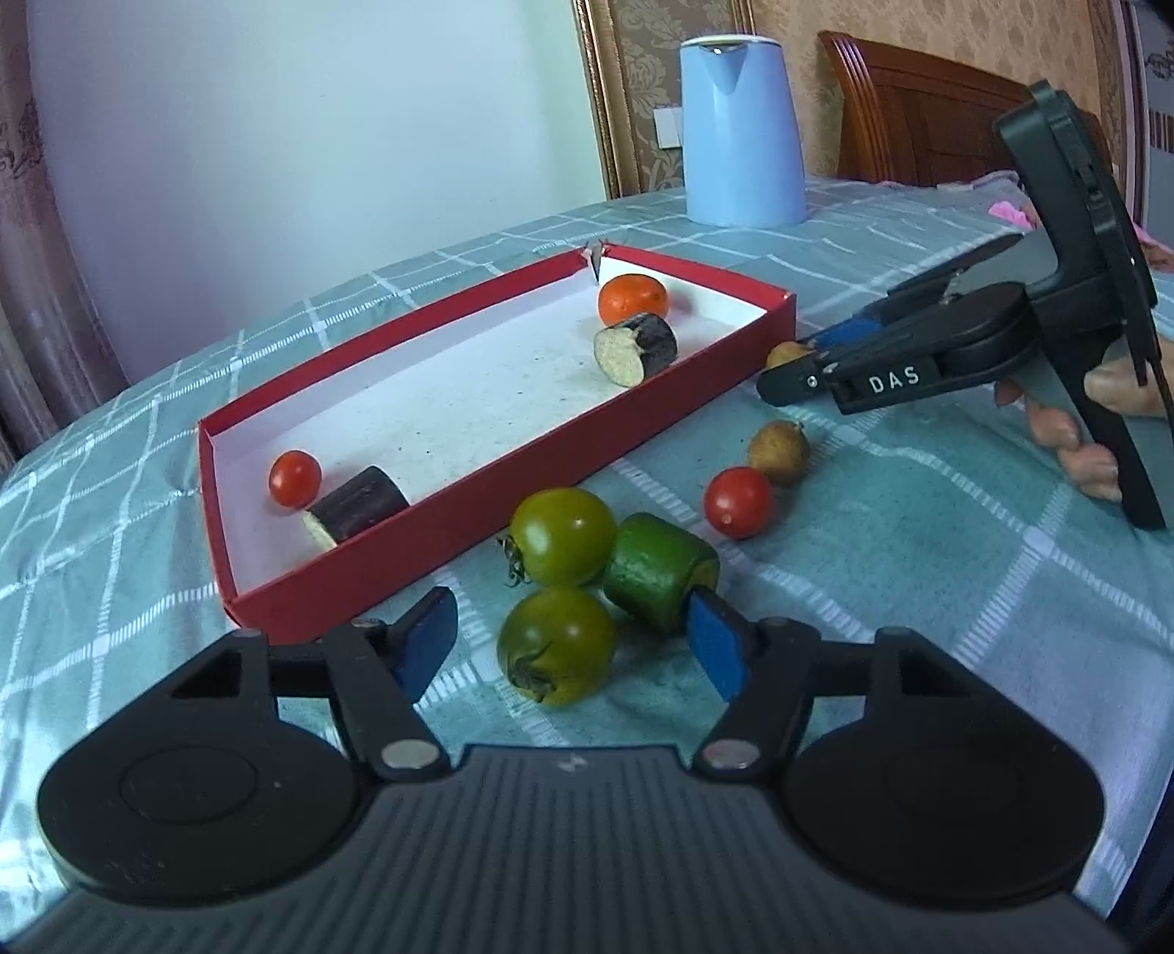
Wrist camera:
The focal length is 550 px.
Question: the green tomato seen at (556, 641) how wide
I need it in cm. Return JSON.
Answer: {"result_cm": 3}

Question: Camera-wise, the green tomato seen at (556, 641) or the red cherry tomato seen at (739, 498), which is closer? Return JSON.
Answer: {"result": "green tomato"}

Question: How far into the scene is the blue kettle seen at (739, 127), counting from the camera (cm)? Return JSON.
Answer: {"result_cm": 50}

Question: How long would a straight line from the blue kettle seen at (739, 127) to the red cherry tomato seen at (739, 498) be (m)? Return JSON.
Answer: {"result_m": 0.51}

